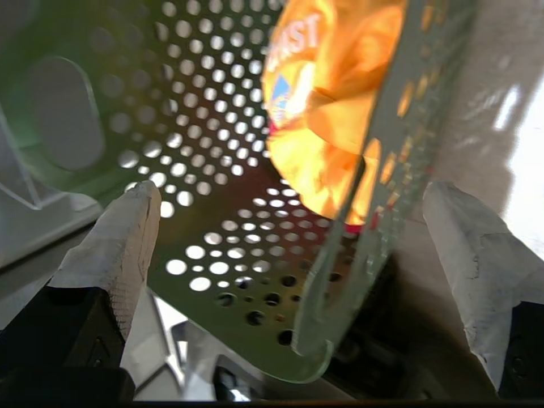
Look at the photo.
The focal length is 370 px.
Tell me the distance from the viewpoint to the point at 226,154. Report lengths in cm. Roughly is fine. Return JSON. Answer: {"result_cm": 49}
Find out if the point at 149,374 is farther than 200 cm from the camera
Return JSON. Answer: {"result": false}
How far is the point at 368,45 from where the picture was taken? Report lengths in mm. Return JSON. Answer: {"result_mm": 250}
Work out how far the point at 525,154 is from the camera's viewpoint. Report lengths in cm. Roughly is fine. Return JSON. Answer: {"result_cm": 41}
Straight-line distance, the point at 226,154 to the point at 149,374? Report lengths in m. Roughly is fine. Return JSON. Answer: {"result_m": 1.12}
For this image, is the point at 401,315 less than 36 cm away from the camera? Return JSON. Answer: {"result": false}
